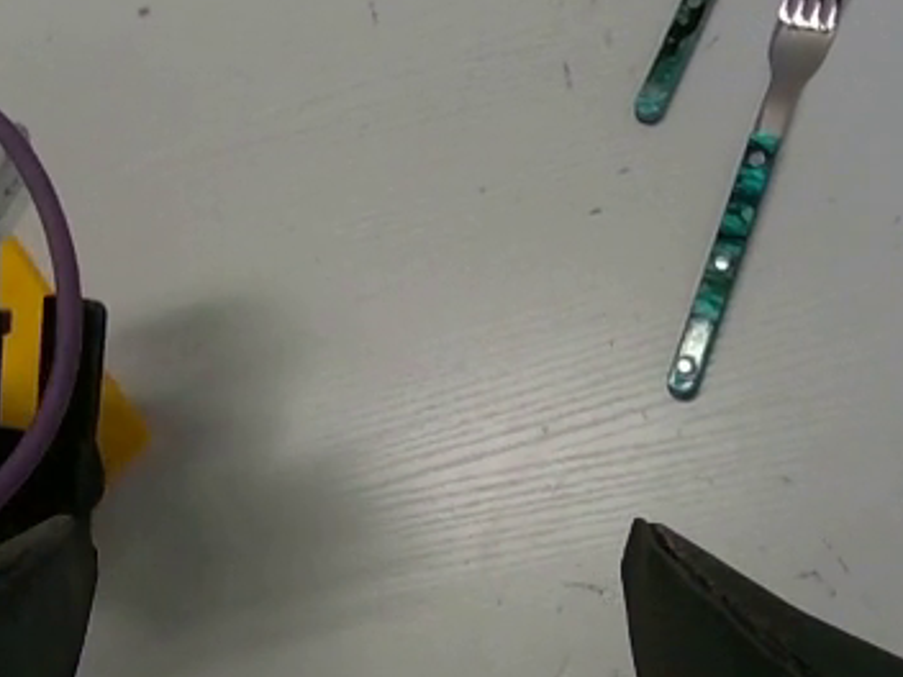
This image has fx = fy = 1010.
claw tip to the knife distance ... 0.367m.
